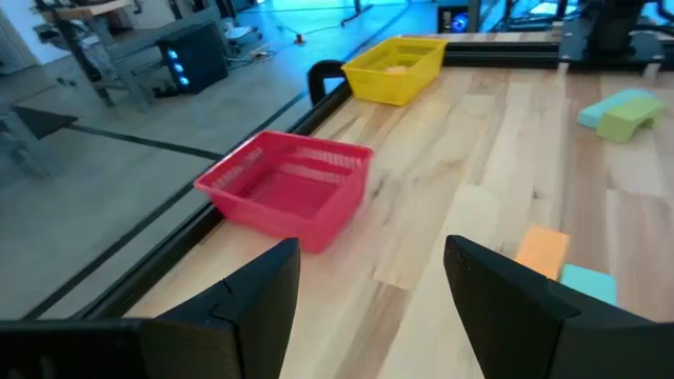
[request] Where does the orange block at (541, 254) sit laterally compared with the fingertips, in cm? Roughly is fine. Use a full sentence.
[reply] Lining my fingers up with the orange block at (541, 254) takes a sideways move of 14 cm right.
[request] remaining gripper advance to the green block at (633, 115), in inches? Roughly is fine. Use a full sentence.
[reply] Moving straight along its axis, the tool tip reaches the level of the green block at (633, 115) after 11 in.
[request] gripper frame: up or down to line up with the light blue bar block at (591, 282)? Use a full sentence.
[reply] For pointing at the light blue bar block at (591, 282), the required vertical shift in the gripper's own frame is down.
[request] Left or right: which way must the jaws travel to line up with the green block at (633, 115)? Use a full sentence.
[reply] For alignment with the green block at (633, 115), the direction of travel is right.
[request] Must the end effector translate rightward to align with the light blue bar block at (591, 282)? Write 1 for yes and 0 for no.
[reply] 1
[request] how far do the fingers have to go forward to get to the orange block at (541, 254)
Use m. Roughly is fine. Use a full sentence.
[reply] In the pointing direction, the distance still to close between the jaws and the orange block at (541, 254) is 0.12 m.
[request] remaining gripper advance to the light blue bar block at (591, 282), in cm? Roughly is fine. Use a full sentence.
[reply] Counting only the direction the gripper points, the light blue bar block at (591, 282) is ahead of the jaw tips by 9 cm.
